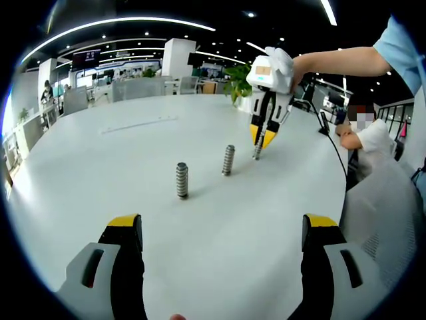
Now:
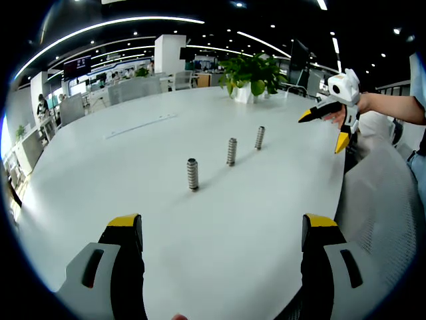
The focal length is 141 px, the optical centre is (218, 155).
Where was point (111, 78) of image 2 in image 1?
[118, 75]
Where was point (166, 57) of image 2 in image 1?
[174, 61]
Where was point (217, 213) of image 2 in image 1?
[206, 223]
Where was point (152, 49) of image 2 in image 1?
[162, 51]
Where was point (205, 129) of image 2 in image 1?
[204, 134]
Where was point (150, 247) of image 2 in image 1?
hidden
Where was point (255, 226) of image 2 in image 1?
[246, 241]
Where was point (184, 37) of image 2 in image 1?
[194, 43]
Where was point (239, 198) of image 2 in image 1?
[232, 209]
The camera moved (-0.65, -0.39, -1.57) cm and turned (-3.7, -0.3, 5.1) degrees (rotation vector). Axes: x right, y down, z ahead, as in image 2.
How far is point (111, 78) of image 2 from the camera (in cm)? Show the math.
Same point in image 1: (118, 75)
Lens distortion: too large to triangulate
Estimated depth ≈ 377.8 cm
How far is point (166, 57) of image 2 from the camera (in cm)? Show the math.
Same point in image 1: (174, 61)
Lens distortion: too large to triangulate
Estimated depth ≈ 393.2 cm
